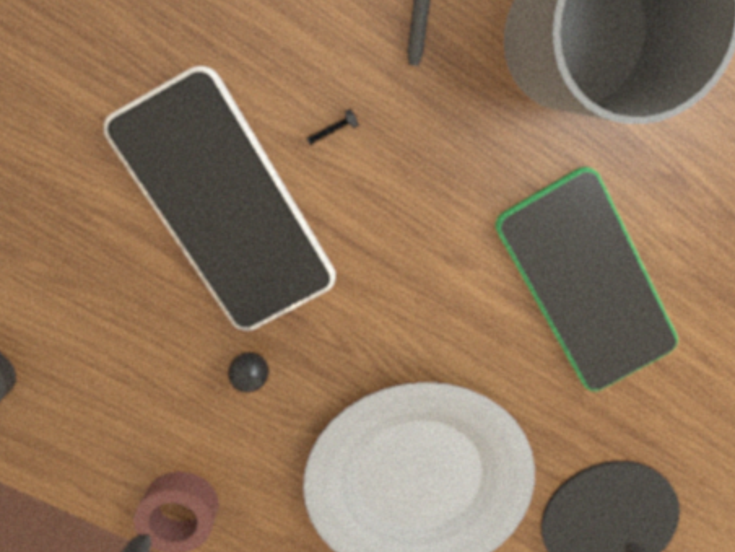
sensor-to-phone @ (220, 197) distance:
0.336m
depth reading for the plate @ (418, 481):
0.410m
the mug @ (625, 10) z-depth:
0.309m
distance the plate @ (418, 481) to the ball @ (247, 372):
0.147m
depth at the bolt @ (334, 127):
0.324m
the ball @ (247, 372) z distance from camera:
0.356m
closest to lens, the plug @ (421, 4) or point (654, 494):
The plug @ (421, 4)
depth to point (641, 175):
0.344m
